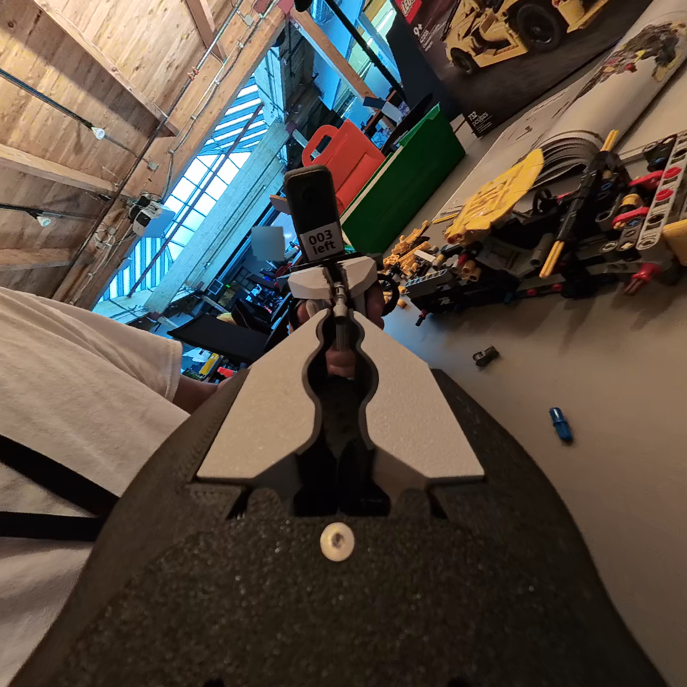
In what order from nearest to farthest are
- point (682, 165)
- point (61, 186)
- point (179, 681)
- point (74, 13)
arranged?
1. point (179, 681)
2. point (682, 165)
3. point (74, 13)
4. point (61, 186)

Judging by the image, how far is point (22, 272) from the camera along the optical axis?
12.621 feet

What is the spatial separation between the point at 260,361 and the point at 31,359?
282mm

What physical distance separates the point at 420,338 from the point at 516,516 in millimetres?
236

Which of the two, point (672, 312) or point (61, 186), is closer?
point (672, 312)

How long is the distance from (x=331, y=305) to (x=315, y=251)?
0.134m

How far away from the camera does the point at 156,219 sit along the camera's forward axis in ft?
13.942

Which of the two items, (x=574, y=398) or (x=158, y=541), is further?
(x=574, y=398)

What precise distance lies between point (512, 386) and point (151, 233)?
17.859 feet

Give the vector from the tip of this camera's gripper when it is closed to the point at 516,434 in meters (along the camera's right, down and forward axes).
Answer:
(0.093, 0.063, 0.001)

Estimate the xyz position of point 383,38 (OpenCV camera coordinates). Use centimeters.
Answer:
(69.0, -527.4, 498.4)

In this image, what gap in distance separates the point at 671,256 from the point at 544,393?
0.082 meters

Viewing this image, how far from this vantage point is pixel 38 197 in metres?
3.420

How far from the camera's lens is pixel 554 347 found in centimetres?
16.7

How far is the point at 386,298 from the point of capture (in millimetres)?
422

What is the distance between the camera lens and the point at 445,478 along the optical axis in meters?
0.063

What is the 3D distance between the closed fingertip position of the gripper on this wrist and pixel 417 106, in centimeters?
120.6

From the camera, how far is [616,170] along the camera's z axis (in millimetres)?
175

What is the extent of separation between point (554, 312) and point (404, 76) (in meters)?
1.672

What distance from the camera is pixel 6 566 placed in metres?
0.159

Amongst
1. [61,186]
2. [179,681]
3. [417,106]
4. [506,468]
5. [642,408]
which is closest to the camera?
[179,681]

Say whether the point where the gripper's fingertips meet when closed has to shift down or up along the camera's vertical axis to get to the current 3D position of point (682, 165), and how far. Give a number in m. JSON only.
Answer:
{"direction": "up", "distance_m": 0.072}

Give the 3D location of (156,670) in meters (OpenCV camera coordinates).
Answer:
(-0.024, 0.042, 0.037)

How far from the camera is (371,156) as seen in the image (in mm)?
1053

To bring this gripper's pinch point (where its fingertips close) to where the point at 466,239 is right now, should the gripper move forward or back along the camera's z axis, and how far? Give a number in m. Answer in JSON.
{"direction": "forward", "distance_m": 0.052}

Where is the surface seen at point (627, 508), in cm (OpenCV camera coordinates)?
(10.3, 6.0, 10.5)

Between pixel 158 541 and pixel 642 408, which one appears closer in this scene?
pixel 158 541
